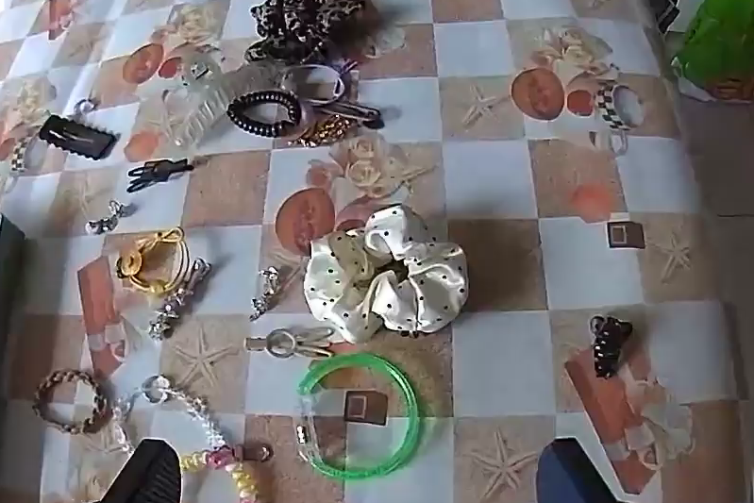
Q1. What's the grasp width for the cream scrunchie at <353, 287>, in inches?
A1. Something like 3.8 inches.

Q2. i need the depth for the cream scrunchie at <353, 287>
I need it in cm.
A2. Depth: 34.9 centimeters.

